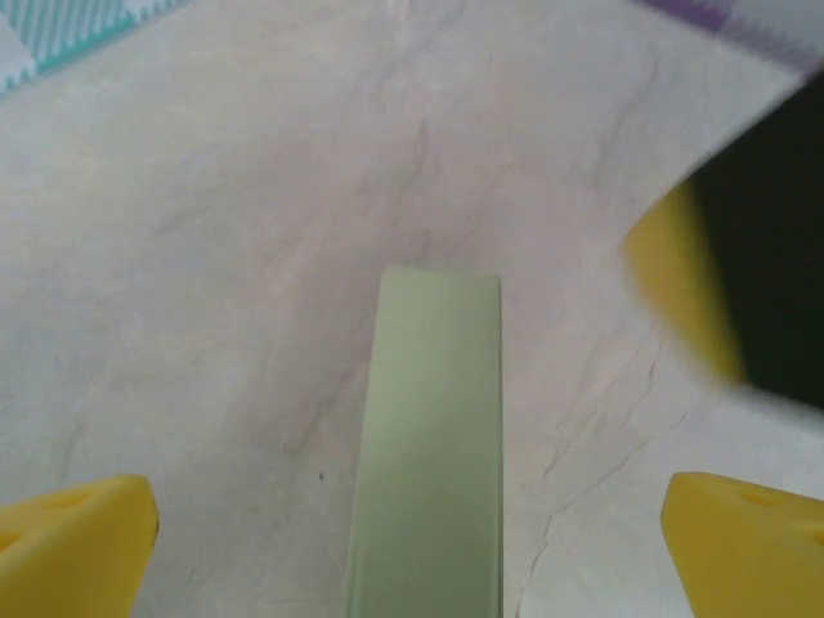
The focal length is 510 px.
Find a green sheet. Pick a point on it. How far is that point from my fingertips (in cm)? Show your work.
Where the fingertips would meet: pixel (409, 502), depth ≈ 9.3 cm
Green sheet: pixel (428, 524), depth ≈ 13.8 cm
Forward = object depth - fingertip depth = 13.8 - 9.3 = 4.5 cm
Right of the fingertips ≈ 0.6 cm
Down from the fingertips ≈ 2.3 cm
Total distance = sqrt(forward^2 + right^2 + down^2) = sqrt(4.5^2 + 0.6^2 + 2.3^2) = 5.1 cm
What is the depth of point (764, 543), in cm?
6.9
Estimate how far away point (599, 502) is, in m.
0.238
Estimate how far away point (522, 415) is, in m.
0.258
